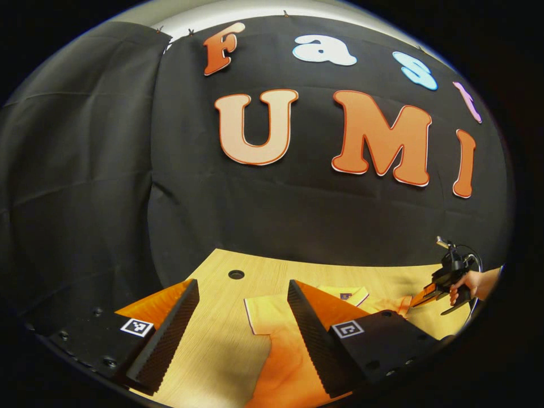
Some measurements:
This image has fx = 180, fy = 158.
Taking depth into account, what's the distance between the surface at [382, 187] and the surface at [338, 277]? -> 39.3 cm
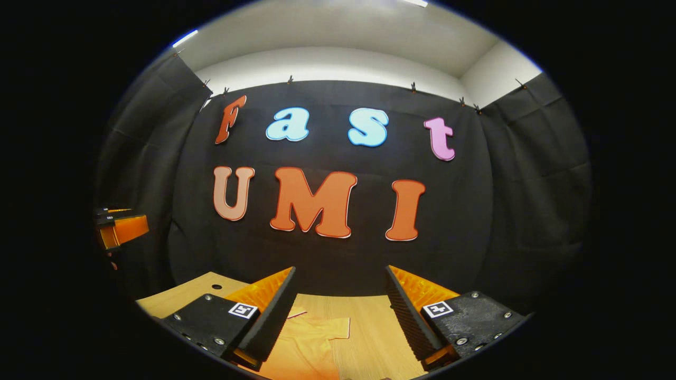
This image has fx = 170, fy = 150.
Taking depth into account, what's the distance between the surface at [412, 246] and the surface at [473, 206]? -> 44.9 cm
